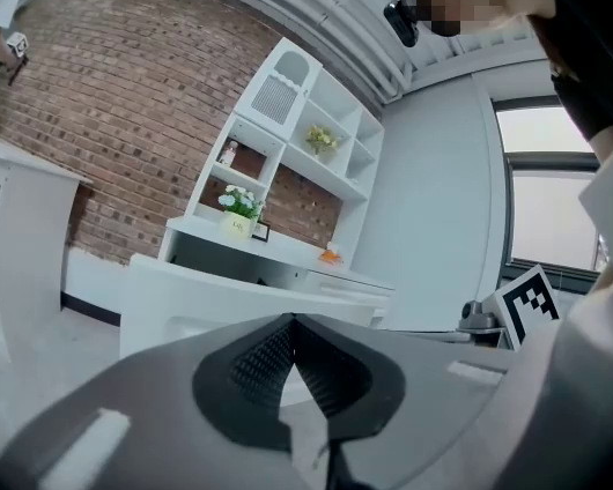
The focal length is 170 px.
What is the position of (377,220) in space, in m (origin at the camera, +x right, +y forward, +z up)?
(0.639, 1.507, 0.217)

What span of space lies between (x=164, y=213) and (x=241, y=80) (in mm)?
984

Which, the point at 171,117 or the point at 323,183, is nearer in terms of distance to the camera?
the point at 171,117

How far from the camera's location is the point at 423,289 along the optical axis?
112.0 centimetres

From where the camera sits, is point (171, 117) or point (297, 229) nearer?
point (171, 117)

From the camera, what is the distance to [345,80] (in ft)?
4.28

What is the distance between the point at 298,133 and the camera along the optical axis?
1.02m

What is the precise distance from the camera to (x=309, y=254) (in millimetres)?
1248

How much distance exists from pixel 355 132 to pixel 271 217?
824 mm

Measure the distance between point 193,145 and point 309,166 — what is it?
27.09 inches

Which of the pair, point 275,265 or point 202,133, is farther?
point 202,133

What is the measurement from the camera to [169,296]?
0.445ft

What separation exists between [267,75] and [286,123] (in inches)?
10.91

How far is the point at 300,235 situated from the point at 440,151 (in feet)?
4.53

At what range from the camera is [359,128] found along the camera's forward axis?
123.9cm

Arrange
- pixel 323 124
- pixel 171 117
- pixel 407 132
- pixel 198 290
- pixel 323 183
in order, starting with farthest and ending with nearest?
pixel 407 132, pixel 323 183, pixel 323 124, pixel 171 117, pixel 198 290

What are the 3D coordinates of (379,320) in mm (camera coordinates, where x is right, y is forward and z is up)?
(393, 878, -408)

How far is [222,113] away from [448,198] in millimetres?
1661

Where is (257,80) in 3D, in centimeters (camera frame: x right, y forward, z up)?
(-22.4, 60.7, 78.5)

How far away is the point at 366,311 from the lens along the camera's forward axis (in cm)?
31.0

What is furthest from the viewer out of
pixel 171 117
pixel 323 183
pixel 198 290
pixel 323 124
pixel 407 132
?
pixel 407 132

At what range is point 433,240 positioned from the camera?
113.9cm

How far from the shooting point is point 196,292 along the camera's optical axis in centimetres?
14.7
